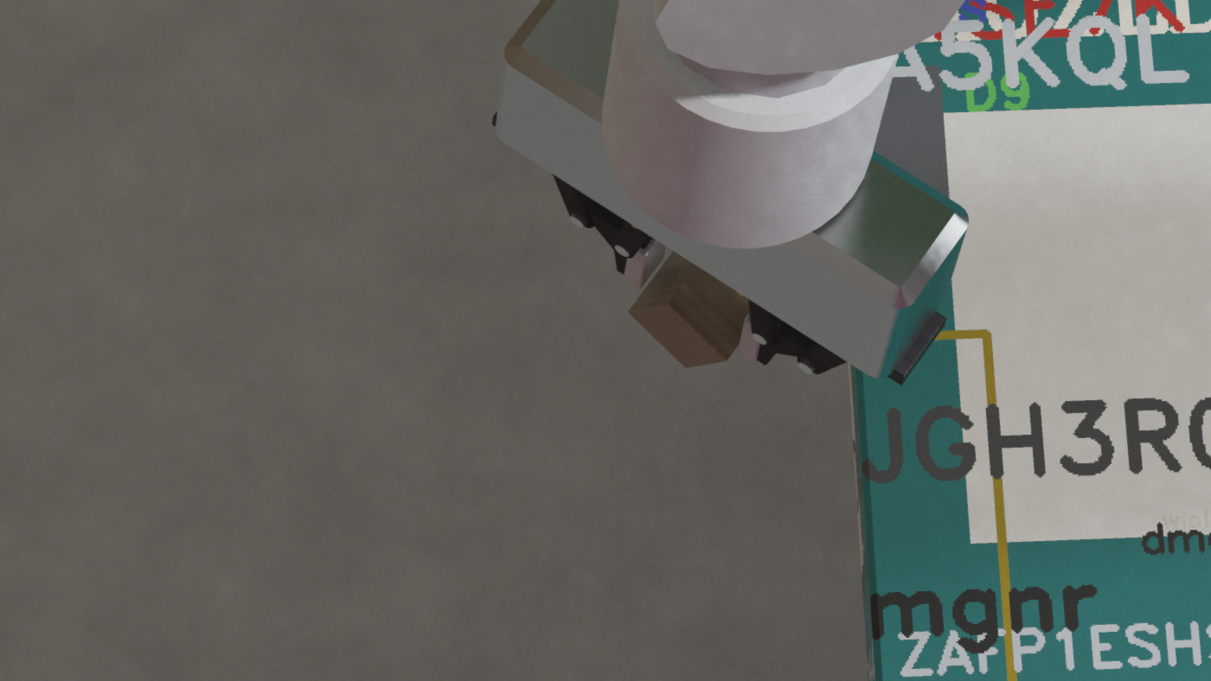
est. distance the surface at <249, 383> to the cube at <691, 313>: 1.01 m
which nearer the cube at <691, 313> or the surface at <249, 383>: the cube at <691, 313>
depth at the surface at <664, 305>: 1.47 m
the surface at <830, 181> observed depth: 1.34 m
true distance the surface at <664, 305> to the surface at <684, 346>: 0.02 m
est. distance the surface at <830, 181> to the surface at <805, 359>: 0.12 m
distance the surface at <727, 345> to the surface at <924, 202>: 0.11 m
